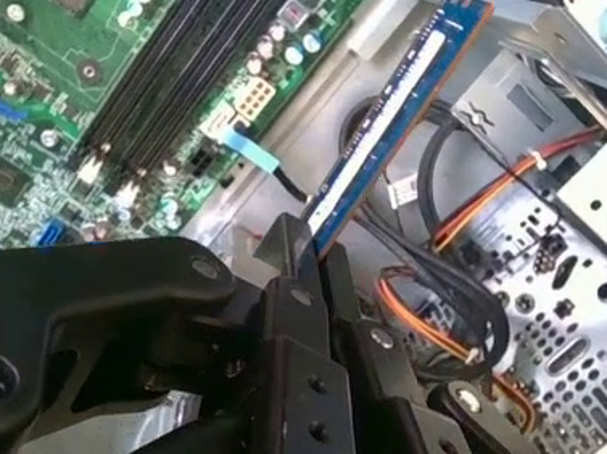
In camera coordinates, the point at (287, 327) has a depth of 10.5 cm.
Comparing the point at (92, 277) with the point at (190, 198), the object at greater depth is the point at (190, 198).
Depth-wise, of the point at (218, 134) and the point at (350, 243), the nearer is the point at (218, 134).
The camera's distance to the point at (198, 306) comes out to 10.1 cm.
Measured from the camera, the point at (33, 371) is 6.9 cm away.
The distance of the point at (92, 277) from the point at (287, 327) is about 3.3 cm.
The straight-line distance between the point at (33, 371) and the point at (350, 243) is 29.7 cm.
